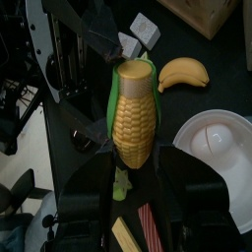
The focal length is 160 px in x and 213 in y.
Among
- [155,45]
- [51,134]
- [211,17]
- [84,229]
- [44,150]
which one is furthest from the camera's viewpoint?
[44,150]

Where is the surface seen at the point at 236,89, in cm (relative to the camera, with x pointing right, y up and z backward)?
(17.3, 4.3, -24.1)

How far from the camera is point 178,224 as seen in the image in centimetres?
10.1

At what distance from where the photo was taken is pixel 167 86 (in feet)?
1.00

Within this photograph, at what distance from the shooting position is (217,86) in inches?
10.20

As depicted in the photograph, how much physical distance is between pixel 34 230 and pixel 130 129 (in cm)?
72.8

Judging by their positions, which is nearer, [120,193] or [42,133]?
[120,193]

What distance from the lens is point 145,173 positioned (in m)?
0.30

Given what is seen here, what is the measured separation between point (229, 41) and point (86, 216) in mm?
307

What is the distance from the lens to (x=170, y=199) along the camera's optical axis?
109 millimetres

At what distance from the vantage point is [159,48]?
34.5 cm

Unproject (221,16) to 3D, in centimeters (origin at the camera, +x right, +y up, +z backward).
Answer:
(16.1, 13.9, -26.0)

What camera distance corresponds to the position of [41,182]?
168.9 cm

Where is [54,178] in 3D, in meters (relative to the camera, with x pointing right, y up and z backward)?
(-0.221, -0.122, -0.469)

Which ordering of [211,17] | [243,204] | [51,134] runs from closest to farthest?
[243,204] < [211,17] < [51,134]

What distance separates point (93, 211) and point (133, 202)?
0.25 meters

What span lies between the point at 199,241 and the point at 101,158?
63 millimetres

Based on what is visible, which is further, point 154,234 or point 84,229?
point 154,234

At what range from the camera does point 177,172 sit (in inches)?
3.35

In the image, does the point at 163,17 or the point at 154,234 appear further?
the point at 163,17

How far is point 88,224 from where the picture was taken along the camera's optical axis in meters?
0.07

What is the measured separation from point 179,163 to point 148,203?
0.659 ft
